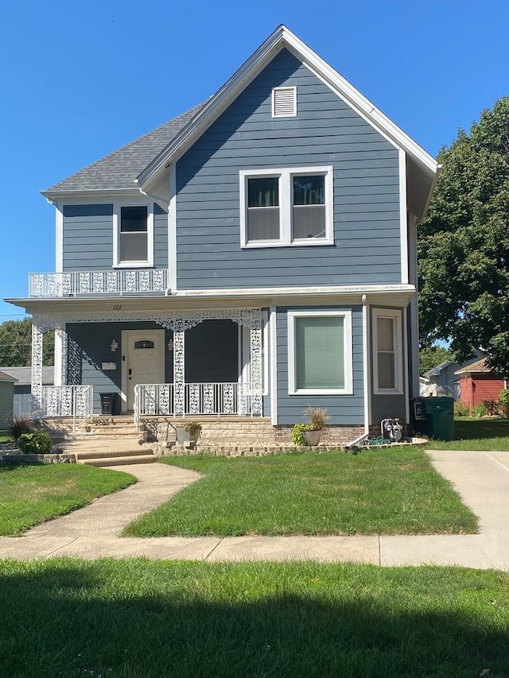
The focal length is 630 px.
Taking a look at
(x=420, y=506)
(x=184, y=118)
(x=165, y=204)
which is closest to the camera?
(x=420, y=506)

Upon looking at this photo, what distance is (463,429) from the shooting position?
61.7 feet

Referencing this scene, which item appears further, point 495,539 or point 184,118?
point 184,118

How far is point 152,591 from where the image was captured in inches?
182

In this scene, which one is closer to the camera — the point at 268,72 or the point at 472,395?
the point at 268,72

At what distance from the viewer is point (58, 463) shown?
1202cm

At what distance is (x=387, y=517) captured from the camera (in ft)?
23.0

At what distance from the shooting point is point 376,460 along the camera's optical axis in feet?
37.0

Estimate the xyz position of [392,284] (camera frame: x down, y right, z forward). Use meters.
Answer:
(-1.21, 3.04, 13.99)

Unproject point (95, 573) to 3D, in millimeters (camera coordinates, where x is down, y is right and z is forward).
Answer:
(1906, -1289, 5156)

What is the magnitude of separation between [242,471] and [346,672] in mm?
7055

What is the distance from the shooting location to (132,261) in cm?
1717

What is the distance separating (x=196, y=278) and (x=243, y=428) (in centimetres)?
361

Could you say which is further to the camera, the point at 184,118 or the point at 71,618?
the point at 184,118

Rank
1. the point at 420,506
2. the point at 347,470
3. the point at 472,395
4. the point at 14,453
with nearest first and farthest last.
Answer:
the point at 420,506 < the point at 347,470 < the point at 14,453 < the point at 472,395

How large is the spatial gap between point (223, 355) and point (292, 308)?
328 cm

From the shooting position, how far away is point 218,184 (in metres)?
14.7

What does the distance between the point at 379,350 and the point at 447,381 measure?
1551 inches

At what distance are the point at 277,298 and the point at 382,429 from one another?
12.1 feet

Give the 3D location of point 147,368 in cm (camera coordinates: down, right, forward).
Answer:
(80, -292, 1731)

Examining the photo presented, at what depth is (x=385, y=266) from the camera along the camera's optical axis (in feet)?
46.3

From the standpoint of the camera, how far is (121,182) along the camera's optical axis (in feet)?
57.1

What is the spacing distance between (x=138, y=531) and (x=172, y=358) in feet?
35.2
